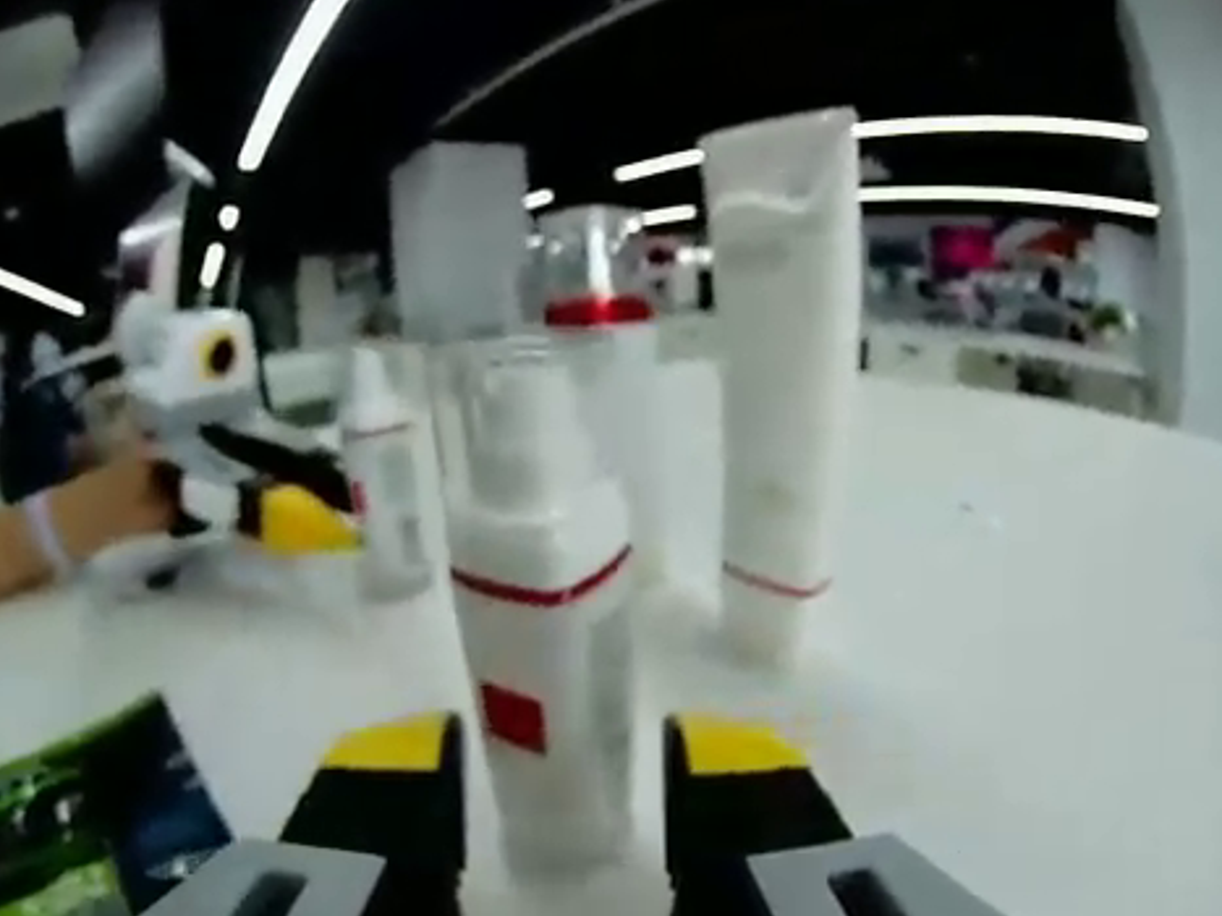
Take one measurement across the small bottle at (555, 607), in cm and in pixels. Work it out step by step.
True size ≈ 2.9 cm
Endpoints: (460, 610), (627, 605)
Apparent size = sqrt((627 - 460)^2 + (610 - 605)^2) = 167 px
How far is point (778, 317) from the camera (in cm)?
15.5
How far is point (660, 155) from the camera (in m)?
4.410
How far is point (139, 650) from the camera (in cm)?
20.3
